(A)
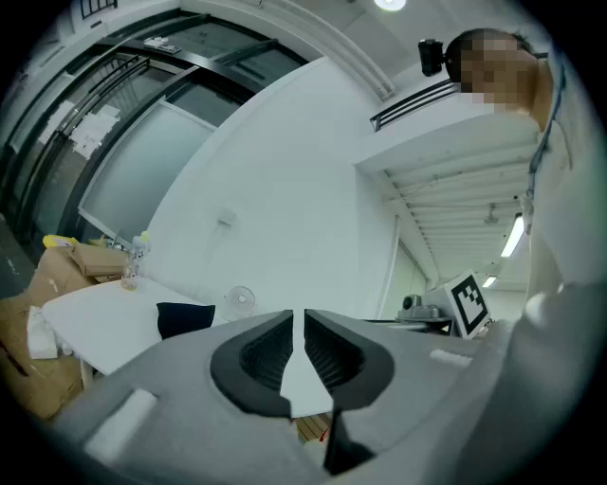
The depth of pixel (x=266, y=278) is 92.4 cm.
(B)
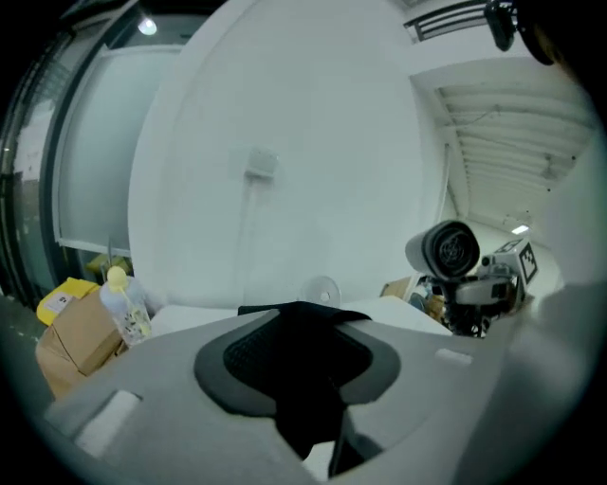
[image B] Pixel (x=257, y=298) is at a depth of 53.9 cm.
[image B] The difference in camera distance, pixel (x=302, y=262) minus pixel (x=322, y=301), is 15.2 cm.
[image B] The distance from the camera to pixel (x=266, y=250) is 50.3 cm.
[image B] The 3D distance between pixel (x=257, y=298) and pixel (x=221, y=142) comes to 56.2 cm.
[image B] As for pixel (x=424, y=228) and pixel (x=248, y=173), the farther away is pixel (x=424, y=228).
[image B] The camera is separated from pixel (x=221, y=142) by 33.9 cm.
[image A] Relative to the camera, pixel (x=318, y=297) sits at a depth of 114.9 cm.
